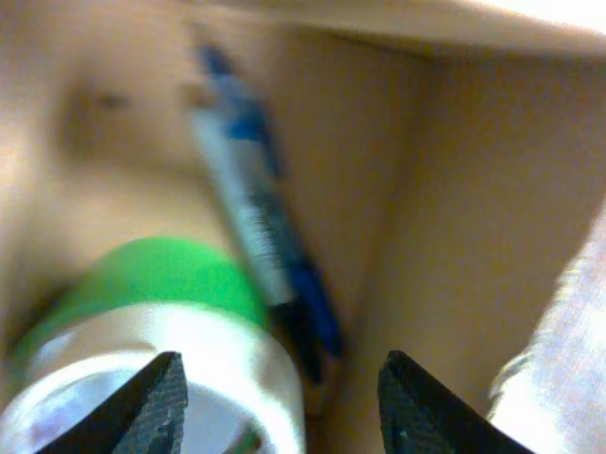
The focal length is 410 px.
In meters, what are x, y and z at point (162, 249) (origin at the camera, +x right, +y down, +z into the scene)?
(-0.059, 0.009, 0.169)

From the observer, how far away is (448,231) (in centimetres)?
11.9

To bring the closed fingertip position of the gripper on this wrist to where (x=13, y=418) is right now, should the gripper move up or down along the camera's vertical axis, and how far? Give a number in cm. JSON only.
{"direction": "down", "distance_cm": 2.3}

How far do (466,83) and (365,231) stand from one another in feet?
0.234

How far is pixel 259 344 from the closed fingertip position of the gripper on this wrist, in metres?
0.050

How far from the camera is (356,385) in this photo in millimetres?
178

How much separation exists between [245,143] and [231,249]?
4.7 cm

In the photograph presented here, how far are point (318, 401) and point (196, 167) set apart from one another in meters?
0.134

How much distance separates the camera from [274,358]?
0.474 feet

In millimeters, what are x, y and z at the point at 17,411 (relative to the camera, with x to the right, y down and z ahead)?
(-85, 55, 118)

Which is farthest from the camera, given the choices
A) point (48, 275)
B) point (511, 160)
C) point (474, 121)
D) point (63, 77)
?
point (48, 275)

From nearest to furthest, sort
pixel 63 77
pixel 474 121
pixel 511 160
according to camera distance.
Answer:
pixel 511 160
pixel 474 121
pixel 63 77

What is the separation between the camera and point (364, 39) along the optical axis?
144 mm

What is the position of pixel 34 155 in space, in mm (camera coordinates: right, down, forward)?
(-106, -28, 157)

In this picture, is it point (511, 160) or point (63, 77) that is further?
point (63, 77)

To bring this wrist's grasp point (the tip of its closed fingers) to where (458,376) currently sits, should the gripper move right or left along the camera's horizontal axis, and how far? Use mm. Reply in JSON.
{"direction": "right", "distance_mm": 41}

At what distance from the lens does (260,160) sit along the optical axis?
6.35 inches

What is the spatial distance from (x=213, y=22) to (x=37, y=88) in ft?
0.230

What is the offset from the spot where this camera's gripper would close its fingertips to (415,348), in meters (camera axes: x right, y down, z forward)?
(0.038, 0.003, 0.030)

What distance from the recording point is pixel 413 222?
0.146m

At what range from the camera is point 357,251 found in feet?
0.586

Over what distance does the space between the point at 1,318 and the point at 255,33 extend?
174 millimetres

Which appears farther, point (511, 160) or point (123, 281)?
point (123, 281)

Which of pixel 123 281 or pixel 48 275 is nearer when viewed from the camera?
pixel 123 281

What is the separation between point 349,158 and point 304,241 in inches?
1.57

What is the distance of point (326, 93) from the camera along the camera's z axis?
153 millimetres

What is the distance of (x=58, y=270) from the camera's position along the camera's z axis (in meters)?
0.177
